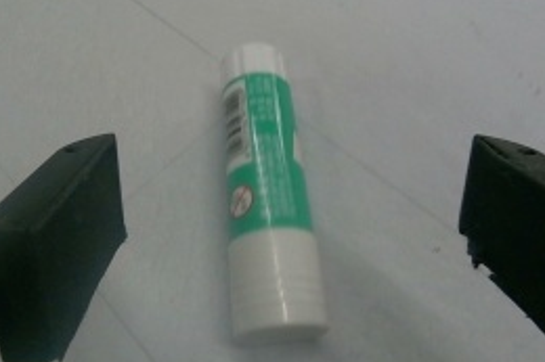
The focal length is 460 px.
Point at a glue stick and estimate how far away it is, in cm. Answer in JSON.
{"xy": [277, 306], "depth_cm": 11.5}
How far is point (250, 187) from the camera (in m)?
0.134
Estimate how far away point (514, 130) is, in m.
0.166
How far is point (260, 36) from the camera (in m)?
0.201
